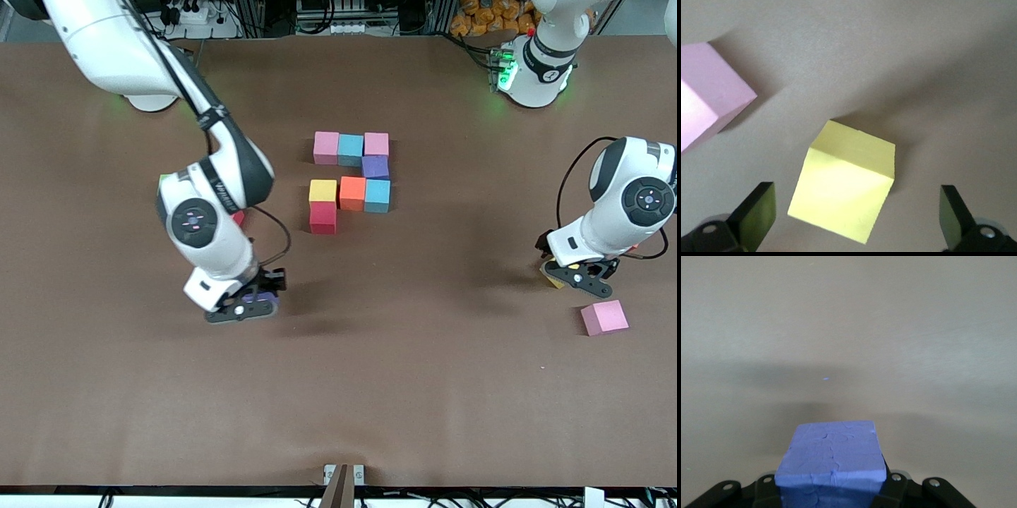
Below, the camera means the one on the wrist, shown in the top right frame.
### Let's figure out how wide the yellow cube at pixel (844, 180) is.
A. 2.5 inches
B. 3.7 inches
A

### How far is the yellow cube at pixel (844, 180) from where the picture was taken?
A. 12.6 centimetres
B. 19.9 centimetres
B

